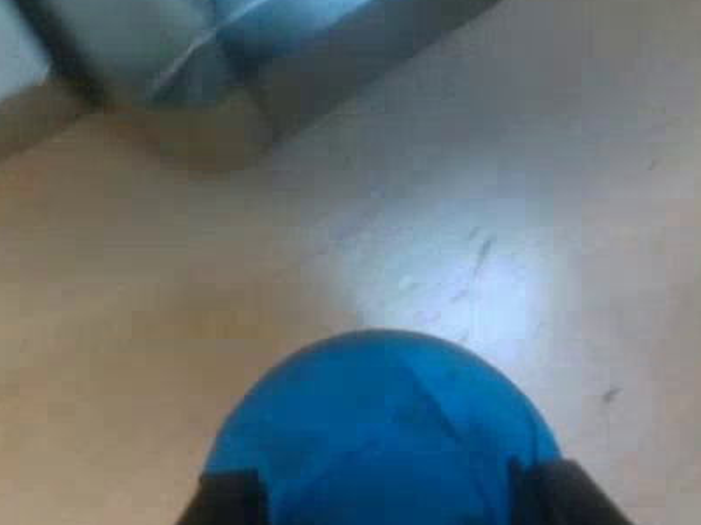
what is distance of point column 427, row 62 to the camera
248 millimetres

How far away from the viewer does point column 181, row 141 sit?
241 millimetres

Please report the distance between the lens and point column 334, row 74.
218 millimetres

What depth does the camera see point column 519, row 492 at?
108 millimetres

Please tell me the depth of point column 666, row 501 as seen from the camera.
253 millimetres

